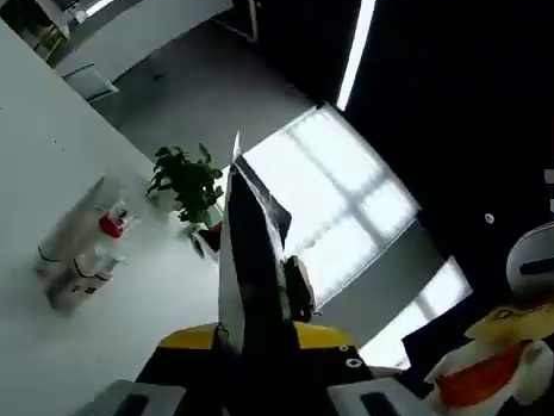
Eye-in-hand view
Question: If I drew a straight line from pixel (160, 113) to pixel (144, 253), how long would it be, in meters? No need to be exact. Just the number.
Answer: 2.77

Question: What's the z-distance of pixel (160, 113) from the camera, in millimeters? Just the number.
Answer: 2803

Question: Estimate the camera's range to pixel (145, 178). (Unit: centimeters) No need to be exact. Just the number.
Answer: 120

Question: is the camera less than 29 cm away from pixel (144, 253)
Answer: Nope

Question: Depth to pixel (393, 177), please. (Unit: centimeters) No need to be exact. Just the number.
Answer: 276

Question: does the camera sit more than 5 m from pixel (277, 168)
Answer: Nope

